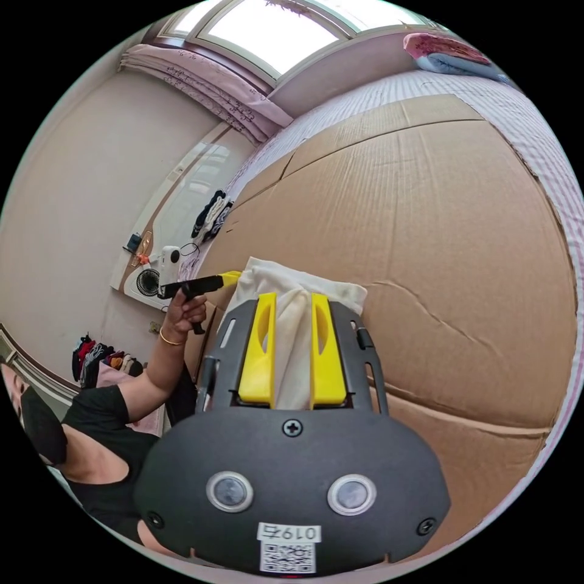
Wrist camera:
What is the Euclidean distance between the point at <323, 231> and the point at <177, 197>? Answer in a sentence. -> The actual distance between the point at <323, 231> and the point at <177, 197> is close to 302cm.
How far away does the point at <177, 197> sit from the point where this was shot? Answer in a sentence. -> The point at <177, 197> lies at roughly 220cm from the camera.
Which sits in front relative to the camera, the point at <303, 306> or the point at <210, 229>? Answer in a sentence. -> Of the point at <303, 306> and the point at <210, 229>, the lower depth value goes to the point at <303, 306>.
What is the true 3D distance from the point at <210, 229> to the point at <375, 151>? Answer in a sentence. -> The estimated distance from the point at <375, 151> to the point at <210, 229> is 185cm.
Depth of the point at <210, 231> from the viewer? Answer in a sentence. -> The camera is separated from the point at <210, 231> by 181cm.
22cm — is the point at <375, 151> closer than that to the camera? Return a boolean. -> False
How far does the point at <323, 231> lie from the point of view of this shot? Answer in a sentence. -> In this image, the depth of the point at <323, 231> is roughly 51cm.
depth from camera for the point at <239, 216>
Answer in a sentence. -> The distance from the camera to the point at <239, 216> comes out to 132cm.
